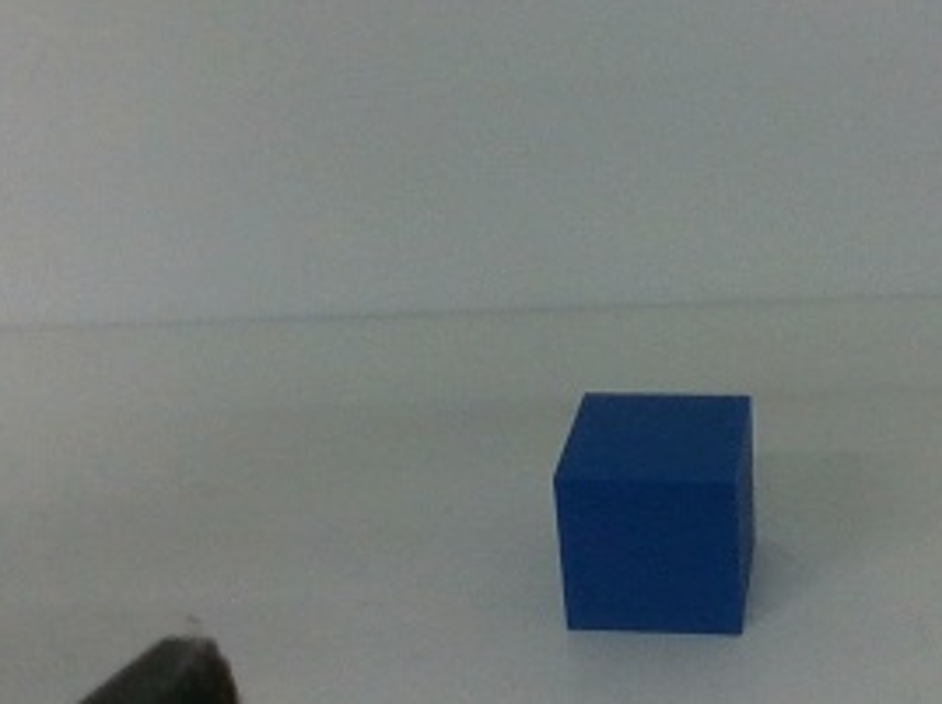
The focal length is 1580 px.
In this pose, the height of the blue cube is 5.3 cm.
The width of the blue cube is 5.2 cm.
